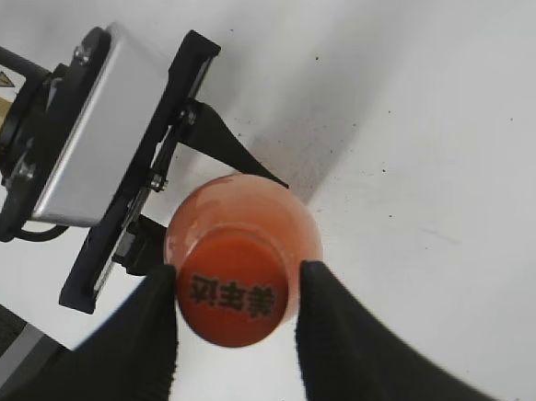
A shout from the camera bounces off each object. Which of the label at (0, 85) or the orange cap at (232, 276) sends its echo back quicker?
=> the orange cap
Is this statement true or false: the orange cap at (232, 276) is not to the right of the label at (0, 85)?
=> false
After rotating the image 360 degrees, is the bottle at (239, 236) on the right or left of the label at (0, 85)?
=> right
